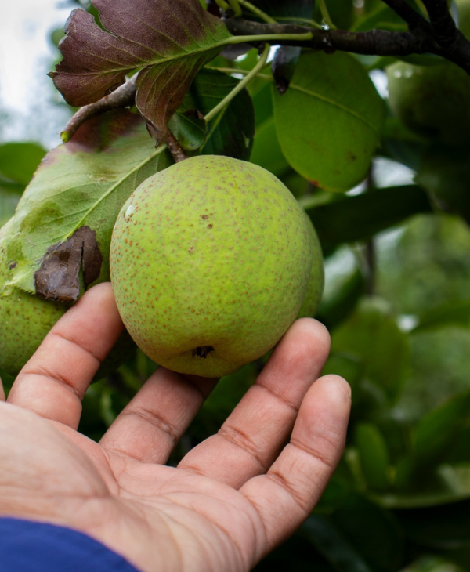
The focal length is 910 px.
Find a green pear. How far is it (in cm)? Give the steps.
Position in the image: (211, 265)
Edges: (175, 370), (246, 163)
Size in pixels = √((246 − 175)² + (370 − 163)²) = 219 px
Real size ≈ 6.8 cm
Distance = focal length × real size / size in pixels = 910 × 6.8 / 219 = 28.3 cm
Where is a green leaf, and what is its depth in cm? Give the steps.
Position in the image: (82, 190)
Edges: (10, 283), (143, 121)
Size in pixels = √((143 − 10)² + (283 − 121)²) = 210 px
Real size ≈ 7.3 cm
Distance = focal length × real size / size in pixels = 910 × 7.3 / 210 = 31.6 cm
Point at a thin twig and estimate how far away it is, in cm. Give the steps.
Position in the image: (101, 107)
Edges: (60, 133), (135, 85)
Size in pixels = √((135 − 60)² + (133 − 85)²) = 89 px
Real size ≈ 3.1 cm
Distance = focal length × real size / size in pixels = 910 × 3.1 / 89 = 31.7 cm
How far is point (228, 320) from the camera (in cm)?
28.0
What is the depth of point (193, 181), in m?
0.285
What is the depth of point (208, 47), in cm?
29.7
